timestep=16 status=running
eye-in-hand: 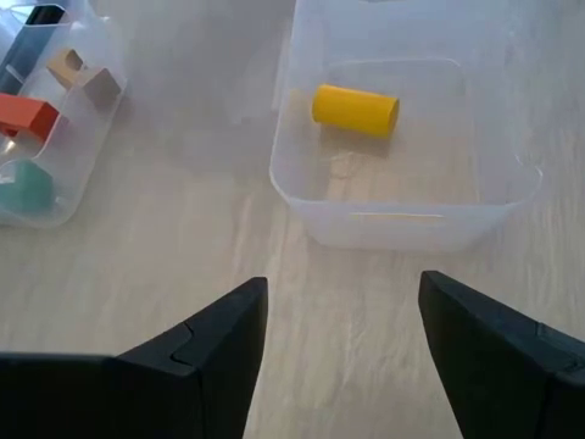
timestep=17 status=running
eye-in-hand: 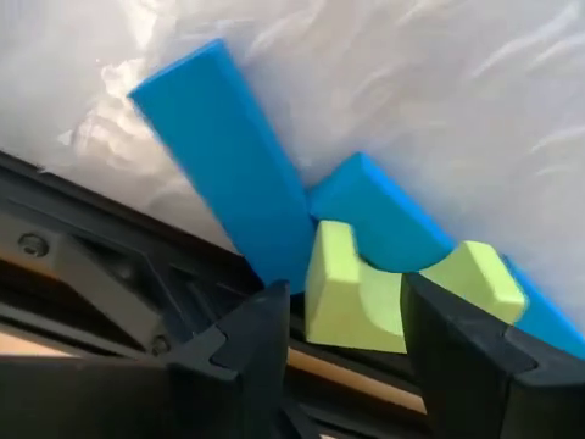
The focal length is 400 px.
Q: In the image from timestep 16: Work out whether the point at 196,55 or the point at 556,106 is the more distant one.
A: The point at 196,55
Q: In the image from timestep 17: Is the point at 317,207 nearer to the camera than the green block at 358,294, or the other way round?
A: The green block at 358,294
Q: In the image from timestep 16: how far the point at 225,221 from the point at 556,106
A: 26.7 cm
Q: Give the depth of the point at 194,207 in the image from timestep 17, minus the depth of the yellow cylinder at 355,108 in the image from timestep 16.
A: -14.4 cm
